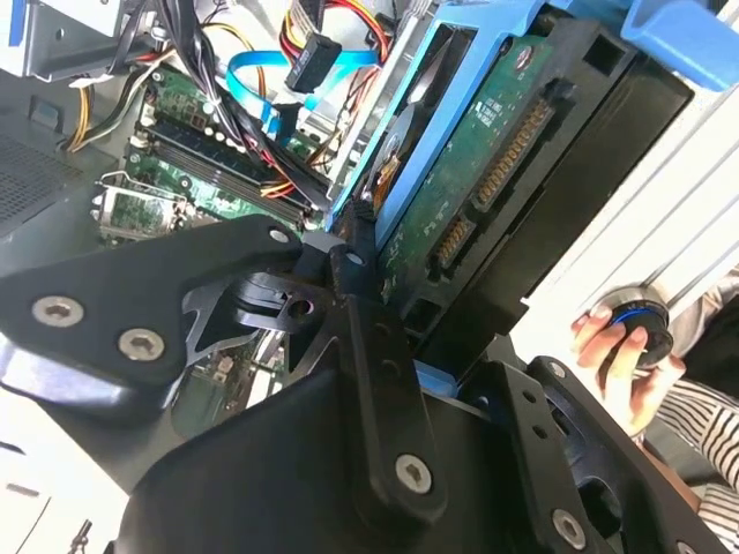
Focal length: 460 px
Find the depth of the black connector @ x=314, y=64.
Close to 18.0cm.
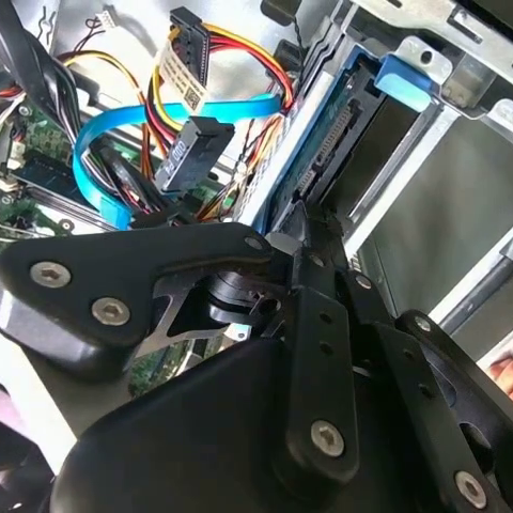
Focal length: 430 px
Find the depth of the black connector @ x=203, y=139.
Close to 11.0cm.
